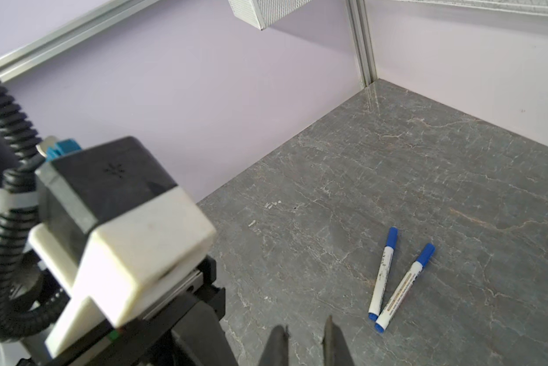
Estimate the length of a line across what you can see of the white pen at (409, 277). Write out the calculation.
Physical size: about 13.9 cm
Edges: (377, 330), (431, 243)
Size in pixels = sqrt((431 - 377)^2 + (330 - 243)^2) = 102 px
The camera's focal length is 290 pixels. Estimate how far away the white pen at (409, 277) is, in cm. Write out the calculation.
Distance from the camera = focal length * physical size / size in pixels = 290 * 13.9 / 102 = 39.5 cm
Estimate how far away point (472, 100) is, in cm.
57.6
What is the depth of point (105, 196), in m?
0.086
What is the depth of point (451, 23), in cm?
53.5
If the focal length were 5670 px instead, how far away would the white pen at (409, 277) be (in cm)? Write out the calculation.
Distance from the camera = focal length * physical size / size in pixels = 5670 * 13.9 / 102 = 772.7 cm
